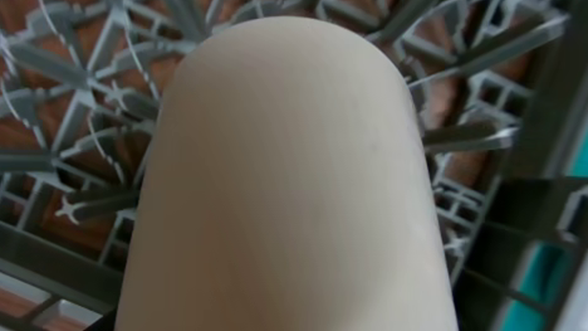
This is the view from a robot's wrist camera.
Tell me how far it is between point 16,68 and the small white cup at 290,200. Report lengths in millimeters. No need to be exact. Answer: 240 mm.
How far would I have to move to get from point 503,234 to point 205,89 in a straight line, in millimeters? No need to be exact. Answer: 205 mm.
Answer this for the image: point 503,234 closer to the camera than point 250,300? True or false? Answer: False.
I'm wondering how far point 499,136 is from point 82,33. Report lengths in millimeters. No need to be exact. Answer: 237 mm.
Depth of point 16,68 from the viewer, in millimeters? No need to be exact. Answer: 235 mm.
How far apart are point 386,268 and point 250,300 in real space, point to point, in millimeters? No need to be exact. Answer: 23 mm.
What distance is the small white cup at 290,200 from the camera at, in millimeters? No need to be exact. Answer: 69 mm.
Compared with point 386,268, is point 499,136 closer to the camera? True or false? Answer: False.
